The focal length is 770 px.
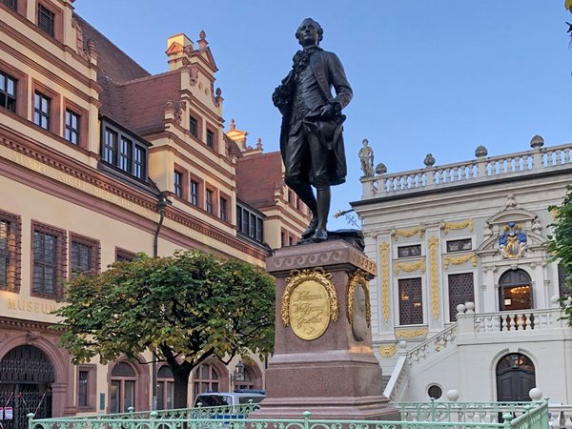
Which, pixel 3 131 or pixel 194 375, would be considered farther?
pixel 194 375

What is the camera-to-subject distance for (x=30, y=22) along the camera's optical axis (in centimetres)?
2459

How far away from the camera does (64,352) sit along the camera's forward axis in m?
24.9

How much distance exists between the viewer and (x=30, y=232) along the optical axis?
23.7 meters

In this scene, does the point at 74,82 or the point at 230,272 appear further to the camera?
the point at 74,82

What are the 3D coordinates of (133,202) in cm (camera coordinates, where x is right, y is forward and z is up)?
(-581, 2944, 46)

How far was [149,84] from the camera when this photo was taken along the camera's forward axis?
1378 inches

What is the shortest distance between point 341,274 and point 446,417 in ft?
13.5

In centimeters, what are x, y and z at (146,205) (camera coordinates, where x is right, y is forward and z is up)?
(-549, 3027, 36)

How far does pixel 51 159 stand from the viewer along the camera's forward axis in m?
24.7

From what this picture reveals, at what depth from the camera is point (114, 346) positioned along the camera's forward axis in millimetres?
17875

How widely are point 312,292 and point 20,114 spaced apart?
57.3 feet

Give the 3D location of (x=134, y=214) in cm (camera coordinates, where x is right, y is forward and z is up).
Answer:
(-577, 2941, 2)

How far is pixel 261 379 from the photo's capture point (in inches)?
1582

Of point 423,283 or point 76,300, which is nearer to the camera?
point 76,300

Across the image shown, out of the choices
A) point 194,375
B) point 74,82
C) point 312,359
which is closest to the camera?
point 312,359

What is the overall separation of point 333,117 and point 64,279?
16.7 meters

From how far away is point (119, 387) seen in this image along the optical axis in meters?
28.2

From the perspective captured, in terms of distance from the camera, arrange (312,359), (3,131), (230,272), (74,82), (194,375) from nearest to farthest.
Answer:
1. (312,359)
2. (230,272)
3. (3,131)
4. (74,82)
5. (194,375)

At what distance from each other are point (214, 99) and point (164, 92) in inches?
155

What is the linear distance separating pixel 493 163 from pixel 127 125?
614 inches

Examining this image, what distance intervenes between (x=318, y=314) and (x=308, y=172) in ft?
6.57

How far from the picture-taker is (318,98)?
380 inches
